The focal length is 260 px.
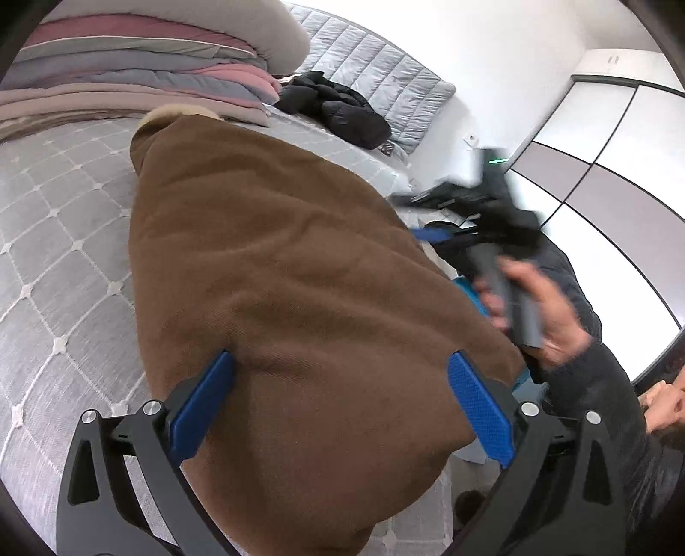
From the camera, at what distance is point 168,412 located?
2.56 inches

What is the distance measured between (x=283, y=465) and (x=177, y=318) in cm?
8.4

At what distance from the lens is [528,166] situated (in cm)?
139.8

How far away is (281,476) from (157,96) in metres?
0.572

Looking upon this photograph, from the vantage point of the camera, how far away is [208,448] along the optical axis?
0.085m

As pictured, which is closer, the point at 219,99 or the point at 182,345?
the point at 182,345

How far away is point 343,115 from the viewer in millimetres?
962

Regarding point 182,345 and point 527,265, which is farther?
point 527,265

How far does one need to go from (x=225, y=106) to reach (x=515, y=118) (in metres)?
1.957

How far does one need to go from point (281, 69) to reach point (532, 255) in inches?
29.00

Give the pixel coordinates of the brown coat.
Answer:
(296, 300)

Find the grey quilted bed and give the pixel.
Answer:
(64, 240)

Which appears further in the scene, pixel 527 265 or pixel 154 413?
pixel 527 265

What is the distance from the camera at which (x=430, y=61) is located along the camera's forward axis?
1223 mm

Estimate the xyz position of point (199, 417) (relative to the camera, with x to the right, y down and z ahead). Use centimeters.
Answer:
(-5.0, 4.8, 7.5)

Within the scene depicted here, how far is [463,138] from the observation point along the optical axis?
5.057ft

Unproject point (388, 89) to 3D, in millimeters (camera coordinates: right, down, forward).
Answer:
(294, -1215, 1340)

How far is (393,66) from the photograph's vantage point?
49.11 inches

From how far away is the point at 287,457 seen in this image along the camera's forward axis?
0.096 metres
